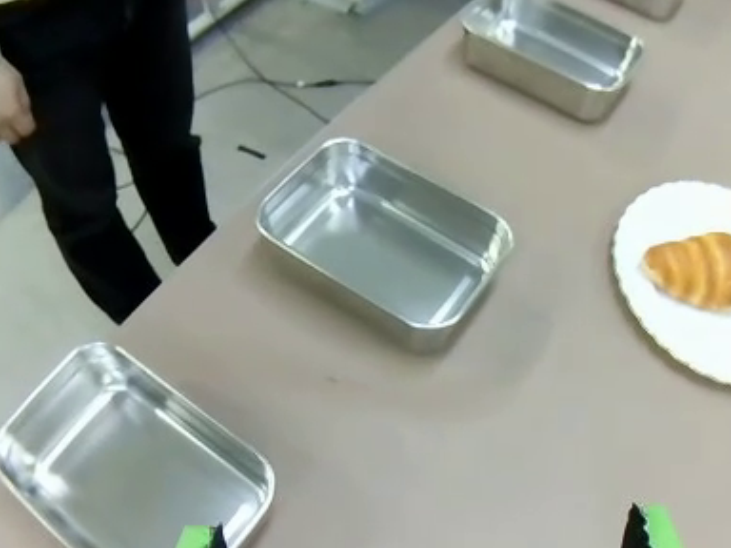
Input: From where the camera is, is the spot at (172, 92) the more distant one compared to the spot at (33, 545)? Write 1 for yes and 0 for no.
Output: 1
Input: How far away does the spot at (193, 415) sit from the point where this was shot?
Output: 451 mm
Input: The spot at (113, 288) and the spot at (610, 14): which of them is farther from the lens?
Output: the spot at (113, 288)
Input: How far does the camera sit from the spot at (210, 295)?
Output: 558 mm
